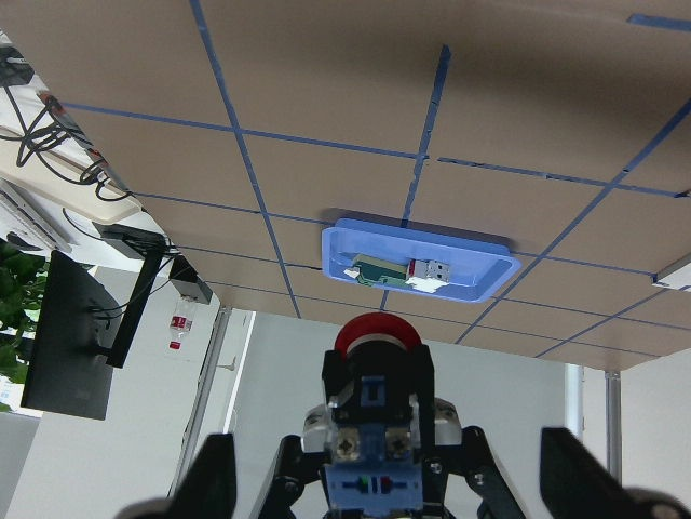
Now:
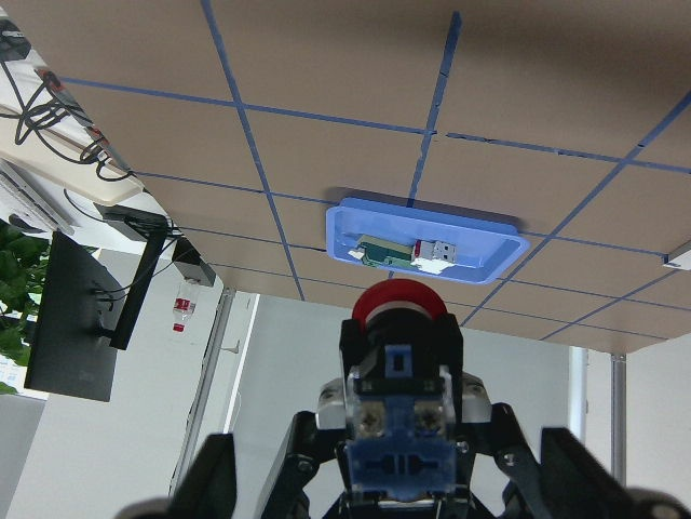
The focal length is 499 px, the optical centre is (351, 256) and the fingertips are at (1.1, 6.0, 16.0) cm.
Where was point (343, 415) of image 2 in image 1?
[324, 440]
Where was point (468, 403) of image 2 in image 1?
[440, 427]
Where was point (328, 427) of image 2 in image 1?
[312, 450]
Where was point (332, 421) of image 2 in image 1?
[315, 444]
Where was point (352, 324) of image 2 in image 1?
[334, 355]
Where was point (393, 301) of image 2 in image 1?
[372, 333]
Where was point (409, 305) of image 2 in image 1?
[387, 338]
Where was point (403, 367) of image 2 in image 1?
[377, 396]
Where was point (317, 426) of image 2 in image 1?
[303, 449]
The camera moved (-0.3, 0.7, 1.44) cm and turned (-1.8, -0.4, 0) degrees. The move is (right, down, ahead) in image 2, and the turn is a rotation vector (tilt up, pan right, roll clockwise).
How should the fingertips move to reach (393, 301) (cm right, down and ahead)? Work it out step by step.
Match in image 1: (372, 333)
Lens distortion: small, but there's too little parallax to triangulate reliably
Depth ≈ 18.8 cm
Right of the camera = (x − centre x) × depth ÷ focal length = (393 − 351) × 18.8 ÷ 499 = 1.6 cm
Down from the camera = (y − centre y) × depth ÷ focal length = (301 − 256) × 18.8 ÷ 499 = 1.7 cm
Offset = (right, down, depth) − fingertips = (1.6, 1.7, 18.8) − (1.1, 6.0, 16.0) = (0.5, -4.3, 2.8) cm
Between the fingers? no
